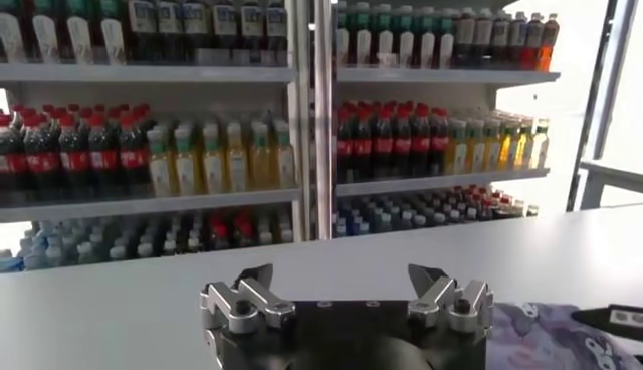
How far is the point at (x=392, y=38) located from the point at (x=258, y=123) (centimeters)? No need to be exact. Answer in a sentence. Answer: Measured point to point, the point at (x=392, y=38) and the point at (x=258, y=123) are 50 cm apart.
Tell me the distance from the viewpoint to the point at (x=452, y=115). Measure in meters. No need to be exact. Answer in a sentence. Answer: The point at (x=452, y=115) has a depth from the camera of 1.32 m.
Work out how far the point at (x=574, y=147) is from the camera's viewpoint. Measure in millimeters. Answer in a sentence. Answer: Relative to the camera, the point at (x=574, y=147) sits at a depth of 1244 mm.
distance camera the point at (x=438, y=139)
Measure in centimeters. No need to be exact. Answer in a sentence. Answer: The point at (x=438, y=139) lies at roughly 114 cm from the camera.
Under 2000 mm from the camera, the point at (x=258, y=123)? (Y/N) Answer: Y
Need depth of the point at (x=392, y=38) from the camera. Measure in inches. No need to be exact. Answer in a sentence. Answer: In this image, the depth of the point at (x=392, y=38) is roughly 41 in.
